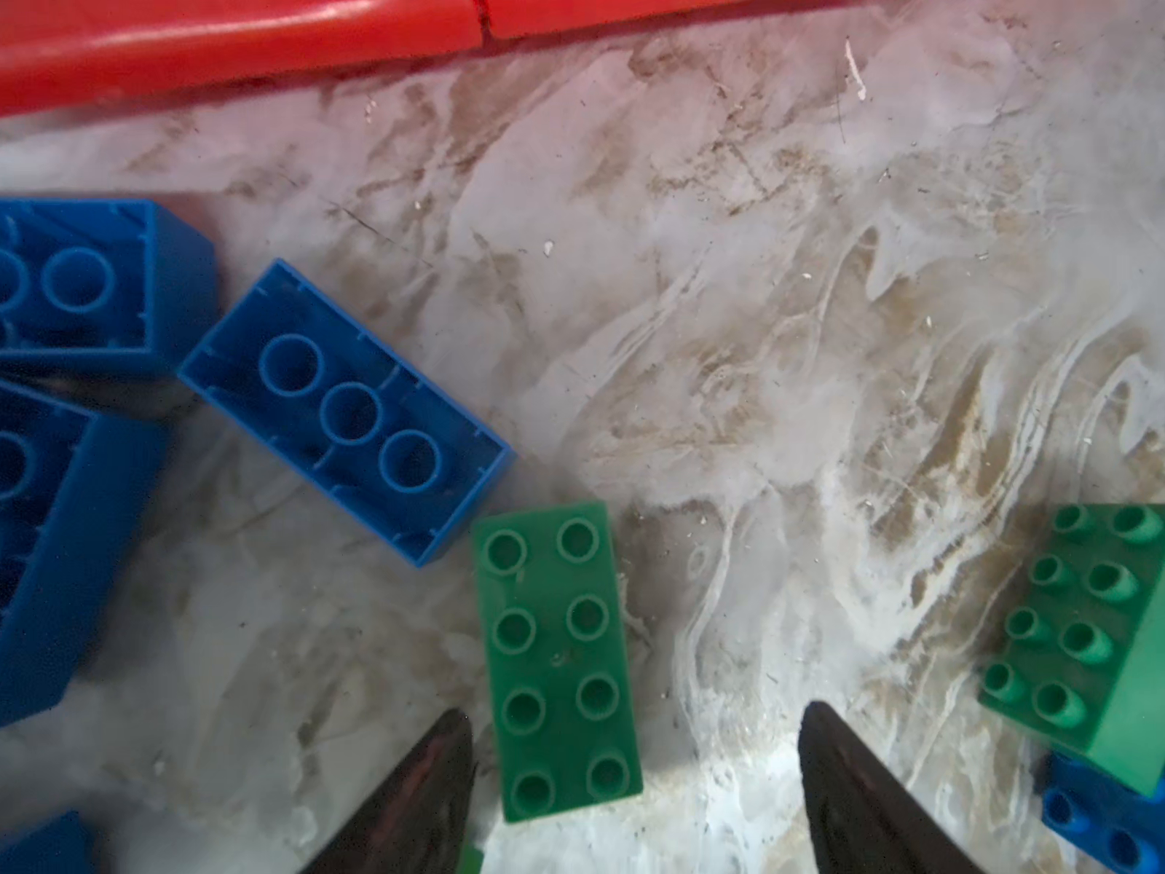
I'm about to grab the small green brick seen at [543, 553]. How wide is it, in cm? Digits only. 3.0
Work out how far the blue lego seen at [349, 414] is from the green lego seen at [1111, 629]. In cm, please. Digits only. 19.1
